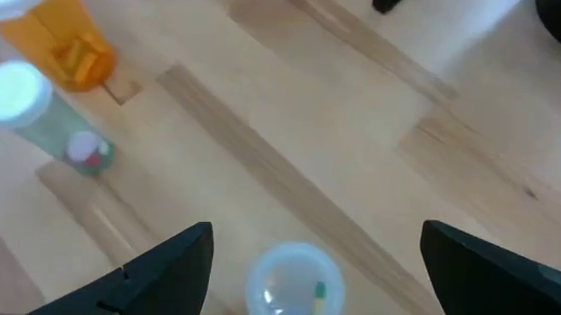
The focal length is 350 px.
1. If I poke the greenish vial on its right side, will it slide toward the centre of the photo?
No.
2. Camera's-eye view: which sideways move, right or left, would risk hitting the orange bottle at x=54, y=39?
Left.
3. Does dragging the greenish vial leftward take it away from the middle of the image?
Yes.
